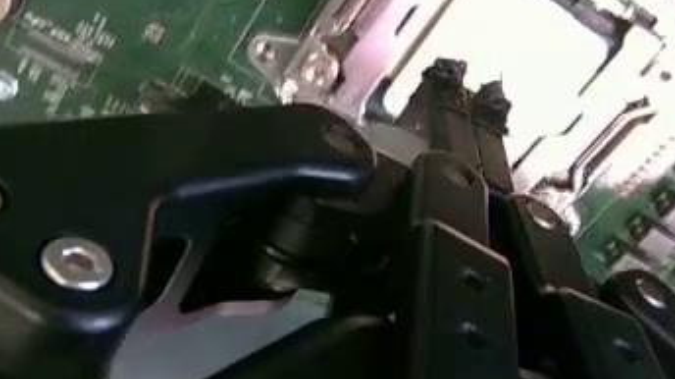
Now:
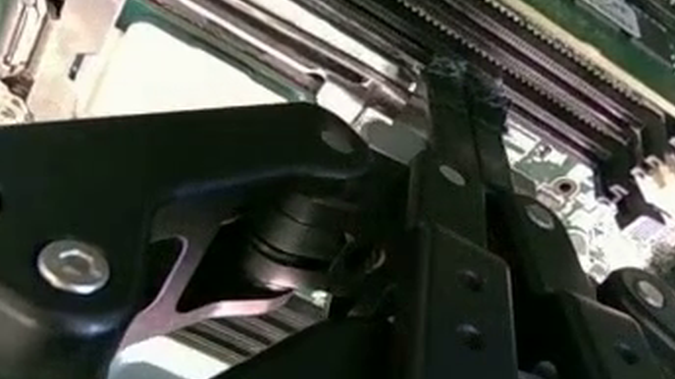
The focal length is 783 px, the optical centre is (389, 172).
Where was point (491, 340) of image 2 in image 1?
on the gripper
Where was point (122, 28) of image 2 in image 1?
out of view
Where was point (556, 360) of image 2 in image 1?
on the gripper
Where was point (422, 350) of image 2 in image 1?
on the gripper
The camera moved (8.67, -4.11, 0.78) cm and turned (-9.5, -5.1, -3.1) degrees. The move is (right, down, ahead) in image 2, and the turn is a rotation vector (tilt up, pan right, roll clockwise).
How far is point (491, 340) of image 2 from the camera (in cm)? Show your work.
In image 1: it moves with the camera, so can't triangulate
Depth by eye ≈ 8.3 cm
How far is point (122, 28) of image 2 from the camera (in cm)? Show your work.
In image 1: out of view, so can't triangulate
Depth by eye ≈ 15.3 cm
